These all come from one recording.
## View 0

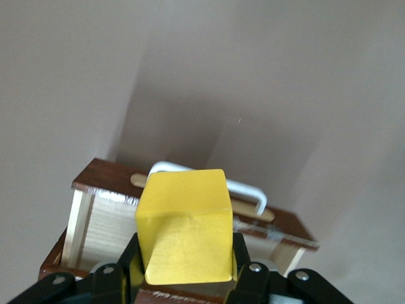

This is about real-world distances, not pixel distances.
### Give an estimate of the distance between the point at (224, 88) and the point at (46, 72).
I'd say 11.5 inches.

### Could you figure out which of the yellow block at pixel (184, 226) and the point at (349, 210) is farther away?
The farther one is the point at (349, 210).

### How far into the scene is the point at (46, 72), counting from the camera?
The depth is 16.2 inches.

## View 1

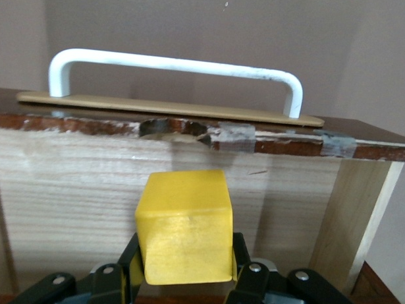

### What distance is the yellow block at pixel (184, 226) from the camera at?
It's 5.0 inches away.

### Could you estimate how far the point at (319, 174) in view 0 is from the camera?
Somewhere near 20.3 inches.

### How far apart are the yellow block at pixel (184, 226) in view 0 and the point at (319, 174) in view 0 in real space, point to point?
It's about 18.1 inches.

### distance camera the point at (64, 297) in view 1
Around 4.0 inches.

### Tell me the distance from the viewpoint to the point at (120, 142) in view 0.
About 18.3 inches.

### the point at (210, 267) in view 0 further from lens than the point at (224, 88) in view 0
no

